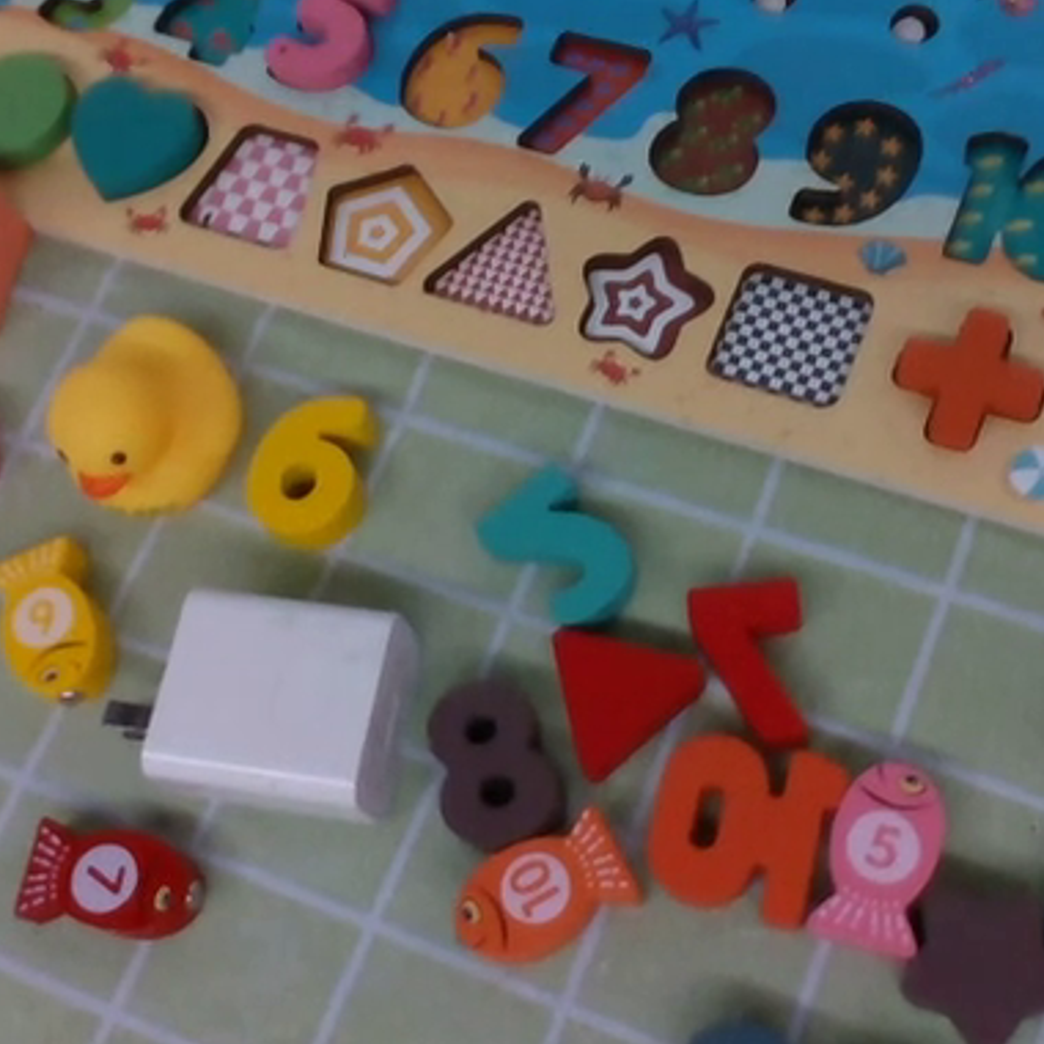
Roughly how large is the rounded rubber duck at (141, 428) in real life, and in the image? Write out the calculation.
True size ≈ 5.0 cm
Edges: (78, 483), (221, 362)
Size in pixels = √((221 - 78)² + (483 - 362)²) = 187 px
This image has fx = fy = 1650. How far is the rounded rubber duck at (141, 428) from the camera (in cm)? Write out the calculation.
Distance = focal length · true size / size in pixels = 1650 · 5.0 / 187 = 44.1 cm
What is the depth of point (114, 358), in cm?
42.4
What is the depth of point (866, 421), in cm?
41.9
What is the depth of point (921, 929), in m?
0.366
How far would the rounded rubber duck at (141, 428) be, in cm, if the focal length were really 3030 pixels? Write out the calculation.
Distance = focal length · true size / size in pixels = 3030 · 5.0 / 187 = 81.0 cm
